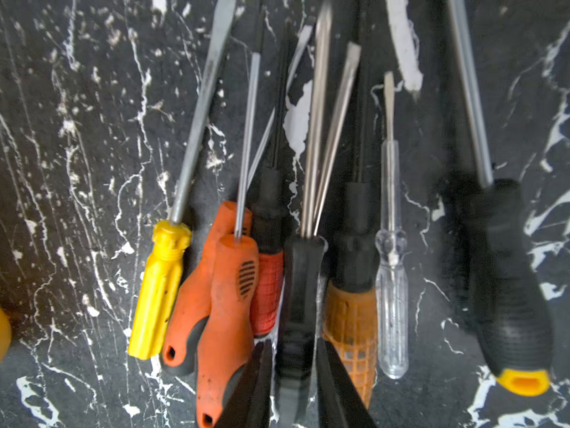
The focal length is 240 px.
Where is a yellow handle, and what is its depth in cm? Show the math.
Pixel: (156, 295)
Edges: (143, 359), (174, 225)
Span in pixels = √((174 - 143)² + (359 - 225)²) = 138 px
True span ≈ 6.6 cm
Depth = focal length · true span / span in pixels = 240 · 6.6 / 138 = 11.5 cm
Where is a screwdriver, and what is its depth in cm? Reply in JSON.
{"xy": [512, 326], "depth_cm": 9.5}
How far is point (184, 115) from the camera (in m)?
0.105
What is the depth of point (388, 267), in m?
0.106
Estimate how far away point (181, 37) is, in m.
0.097
